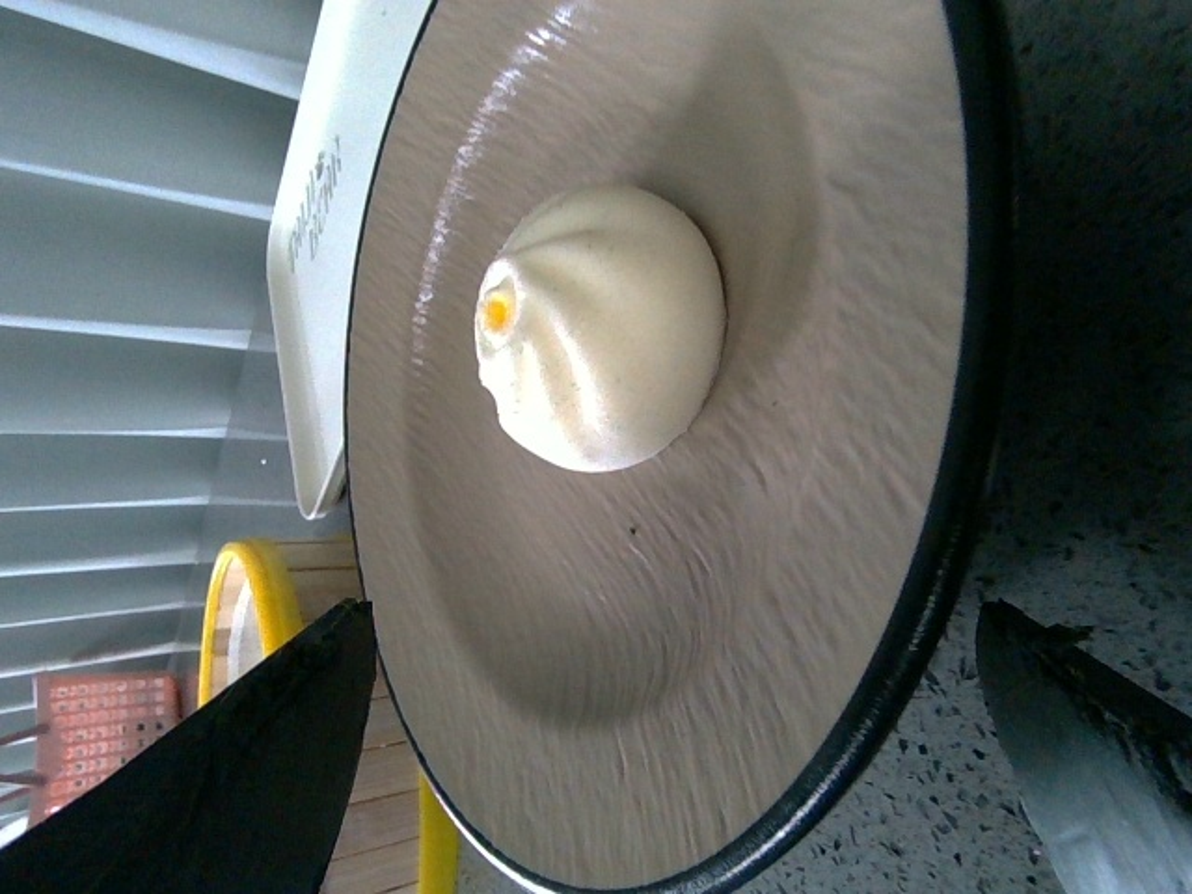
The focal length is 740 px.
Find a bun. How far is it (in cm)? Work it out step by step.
Location: (600, 330)
Edge pixels: (600, 189), (600, 472)
Size in the image = 472 - 189 = 283 px
Physical size ≈ 5.5 cm
Depth = focal length · physical size / size in the image = 740 · 5.5 / 283 = 14.4 cm
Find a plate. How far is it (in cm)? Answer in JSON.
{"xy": [783, 561], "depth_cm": 11.0}
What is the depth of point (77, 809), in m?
0.062
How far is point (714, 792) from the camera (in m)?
0.111
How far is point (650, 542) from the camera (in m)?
0.162
